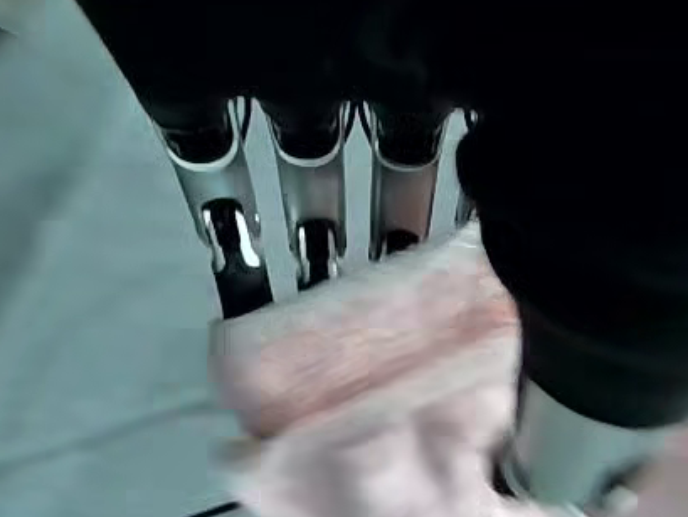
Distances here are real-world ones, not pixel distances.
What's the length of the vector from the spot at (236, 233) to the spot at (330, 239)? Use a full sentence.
The vector from the spot at (236, 233) to the spot at (330, 239) has a length of 1.1 in.

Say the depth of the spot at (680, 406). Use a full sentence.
From where the picture was taken, the spot at (680, 406) is about 2.9 in away.

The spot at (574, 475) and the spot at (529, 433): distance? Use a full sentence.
Measured in 3D, the distance from the spot at (574, 475) to the spot at (529, 433) is 0.5 in.

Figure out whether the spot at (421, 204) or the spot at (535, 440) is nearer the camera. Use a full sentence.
Weighing the spot at (535, 440) against the spot at (421, 204) for camera distance, the nearer is the spot at (535, 440).

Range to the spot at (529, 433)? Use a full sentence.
In camera coordinates, the spot at (529, 433) has a depth of 3.9 in.

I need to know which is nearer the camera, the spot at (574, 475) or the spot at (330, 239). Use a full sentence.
In the comparison between the spot at (574, 475) and the spot at (330, 239), the closer to the camera is the spot at (574, 475).

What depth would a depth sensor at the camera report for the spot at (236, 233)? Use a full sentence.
The camera is separated from the spot at (236, 233) by 5.6 in.

